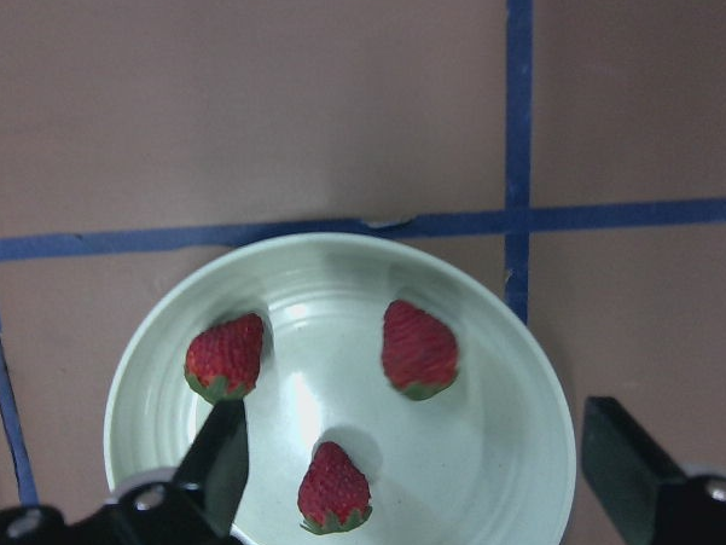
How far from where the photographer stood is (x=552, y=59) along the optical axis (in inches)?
8.43

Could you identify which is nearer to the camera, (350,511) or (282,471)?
(350,511)

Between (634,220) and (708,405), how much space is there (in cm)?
9.0

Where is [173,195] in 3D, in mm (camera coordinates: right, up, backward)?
(-80, 32, -239)

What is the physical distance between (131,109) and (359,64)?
95 millimetres

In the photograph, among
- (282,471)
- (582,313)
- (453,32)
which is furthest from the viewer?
(282,471)

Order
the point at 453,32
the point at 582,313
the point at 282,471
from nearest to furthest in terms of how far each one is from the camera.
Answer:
the point at 453,32
the point at 582,313
the point at 282,471

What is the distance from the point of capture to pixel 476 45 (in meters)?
0.215

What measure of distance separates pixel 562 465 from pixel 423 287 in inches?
3.72

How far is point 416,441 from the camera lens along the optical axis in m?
0.250

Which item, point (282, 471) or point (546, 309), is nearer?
point (546, 309)

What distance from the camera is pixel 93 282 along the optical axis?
0.825ft

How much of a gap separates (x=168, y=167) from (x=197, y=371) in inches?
3.35

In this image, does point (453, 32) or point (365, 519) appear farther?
point (365, 519)

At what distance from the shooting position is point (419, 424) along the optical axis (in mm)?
248

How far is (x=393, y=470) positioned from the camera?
255 millimetres

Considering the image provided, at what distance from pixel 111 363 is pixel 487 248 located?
17.7 centimetres

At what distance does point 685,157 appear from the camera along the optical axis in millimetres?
219

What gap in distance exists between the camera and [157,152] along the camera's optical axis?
235 mm

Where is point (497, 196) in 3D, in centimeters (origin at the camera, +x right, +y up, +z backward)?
(5.4, 3.1, -22.8)

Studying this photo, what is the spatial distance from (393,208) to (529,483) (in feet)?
0.432

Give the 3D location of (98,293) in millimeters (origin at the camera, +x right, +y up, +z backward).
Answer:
(-117, -9, -253)

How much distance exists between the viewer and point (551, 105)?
21.8 centimetres
